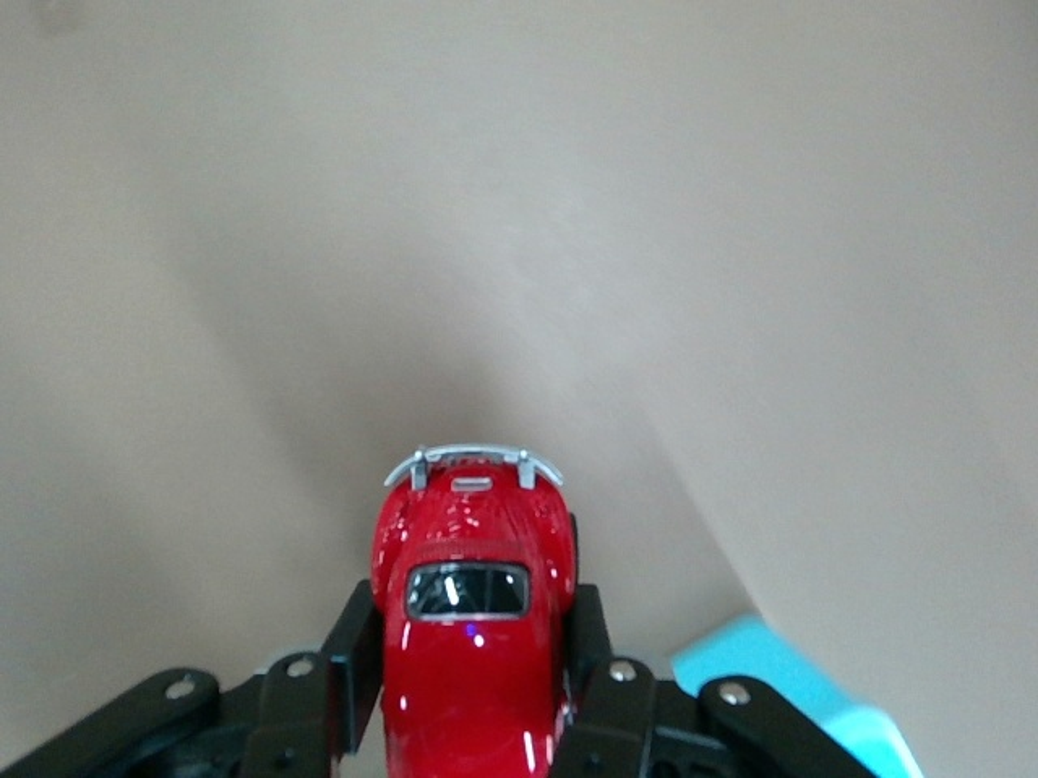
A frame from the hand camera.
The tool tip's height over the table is 0.150 m.
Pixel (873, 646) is 0.000 m above the table.
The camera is 0.307 m above the table.
